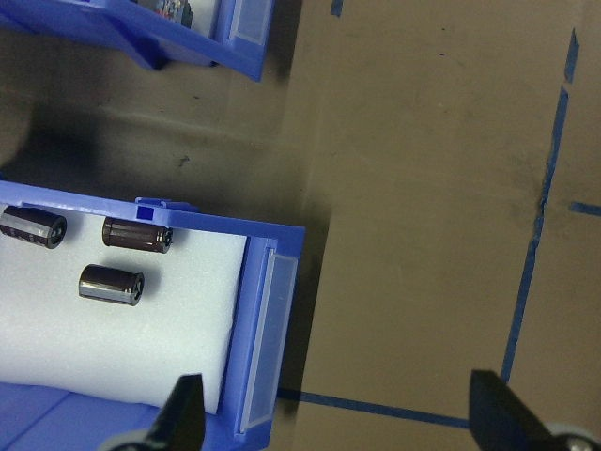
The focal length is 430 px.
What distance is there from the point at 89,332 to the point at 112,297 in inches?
2.16

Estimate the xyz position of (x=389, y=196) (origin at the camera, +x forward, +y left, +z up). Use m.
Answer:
(0.429, -0.084, 0.028)

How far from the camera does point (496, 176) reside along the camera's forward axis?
0.432 meters

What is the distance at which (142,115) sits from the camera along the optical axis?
41.8cm

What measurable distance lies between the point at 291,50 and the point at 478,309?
317 millimetres

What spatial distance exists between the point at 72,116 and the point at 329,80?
0.249 m

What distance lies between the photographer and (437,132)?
42.8 centimetres

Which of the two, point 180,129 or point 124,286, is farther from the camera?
point 180,129

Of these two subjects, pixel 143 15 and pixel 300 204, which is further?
pixel 300 204

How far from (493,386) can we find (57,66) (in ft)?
1.485

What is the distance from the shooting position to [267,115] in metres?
0.422

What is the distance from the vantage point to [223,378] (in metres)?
0.406

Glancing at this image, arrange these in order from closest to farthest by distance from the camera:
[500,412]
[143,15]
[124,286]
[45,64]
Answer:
[500,412] → [143,15] → [124,286] → [45,64]

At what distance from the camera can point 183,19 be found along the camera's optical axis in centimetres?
36.7

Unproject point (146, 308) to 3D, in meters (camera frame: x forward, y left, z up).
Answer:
(0.394, 0.144, -0.076)

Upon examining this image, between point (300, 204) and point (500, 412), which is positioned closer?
point (500, 412)

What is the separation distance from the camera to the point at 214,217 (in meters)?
0.309

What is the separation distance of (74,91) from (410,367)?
0.426 m

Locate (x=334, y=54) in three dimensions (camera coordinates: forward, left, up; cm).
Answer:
(42.2, -3.0, 16.6)

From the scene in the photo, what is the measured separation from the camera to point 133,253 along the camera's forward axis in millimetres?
392

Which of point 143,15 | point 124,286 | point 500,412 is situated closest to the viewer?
point 500,412

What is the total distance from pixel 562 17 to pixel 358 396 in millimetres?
428

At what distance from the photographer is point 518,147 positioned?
43.1cm
